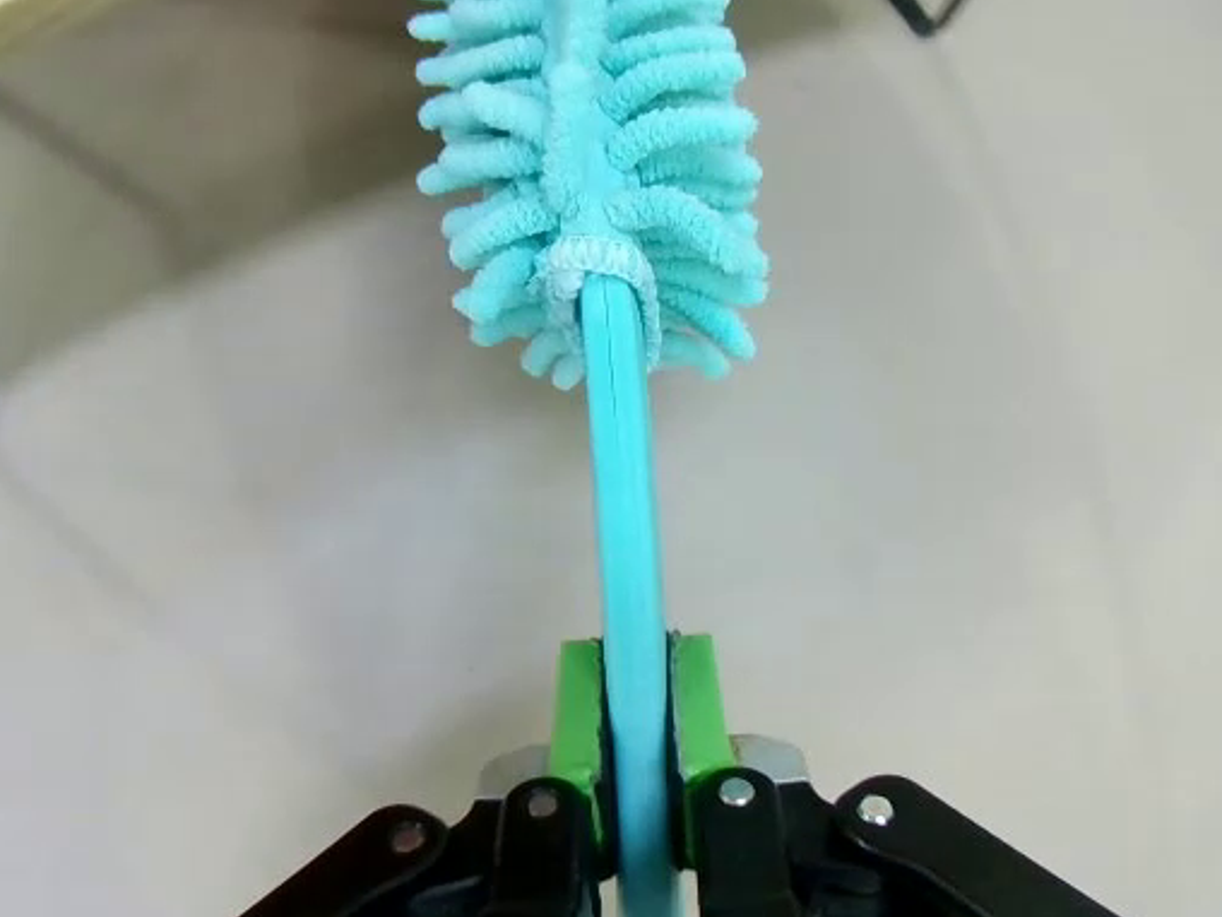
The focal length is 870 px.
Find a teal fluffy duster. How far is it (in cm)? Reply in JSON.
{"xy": [588, 68], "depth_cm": 14.1}
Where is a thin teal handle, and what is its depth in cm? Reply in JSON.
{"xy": [609, 309], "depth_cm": 14.0}
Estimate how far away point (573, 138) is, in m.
0.139
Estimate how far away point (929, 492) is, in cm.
27.9
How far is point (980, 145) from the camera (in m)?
0.310
